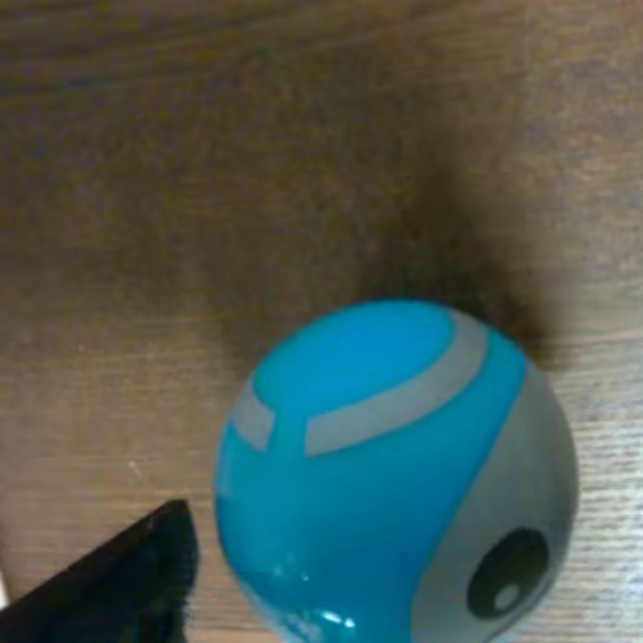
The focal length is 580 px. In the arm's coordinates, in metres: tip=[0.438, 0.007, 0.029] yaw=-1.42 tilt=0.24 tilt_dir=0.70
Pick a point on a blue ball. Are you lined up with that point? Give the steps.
Blue ball: pixel (397, 483)
Where the gripper would land: (404, 532)
Gap right in the image ≈ 0.002 m
Gap up in the image ≈ 0.020 m
Image right, in the arm's axes = (cos(yaw), sin(yaw)) = (cos(-1.42), sin(-1.42)) = (0.150, -0.989)
Image up, in the arm's axes = (-sin(yaw), cos(yaw)) = (0.989, 0.150)
Move = gap right × image right + gap up × image up = 0.002 × (0.150, -0.989) + 0.020 × (0.989, 0.150) = (0.020, 0.001) m
Goal = tip + move = (0.438, 0.007) + (0.020, 0.001) = (0.458, 0.008) m
Length of the move = √(0.020² + 0.001²) = 0.02002 m
Lined up (within 0.02 m)? 0.02002 ≥ 0.02, so no
